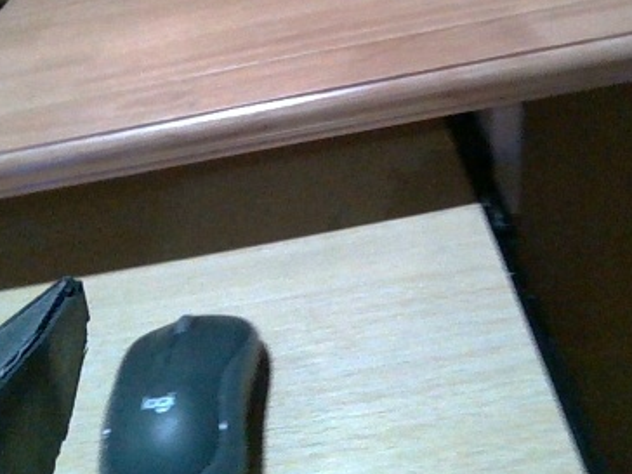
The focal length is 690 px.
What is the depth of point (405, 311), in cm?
29.7
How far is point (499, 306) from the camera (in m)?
0.288
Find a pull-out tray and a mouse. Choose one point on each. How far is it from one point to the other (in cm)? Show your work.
Pull-out tray: at (386, 462), depth ~ 24.2 cm
Mouse: at (181, 426), depth ~ 23.3 cm
Offset in the image plane ~ 7.2 cm
Depth offset = 24.2 - 23.3 = 0.9 cm
Straight-line distance = sqrt(offset in the image plane**2 + depth offset**2) = sqrt(7.2**2 + 0.9**2) = 7.3 cm
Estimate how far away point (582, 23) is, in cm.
31.1
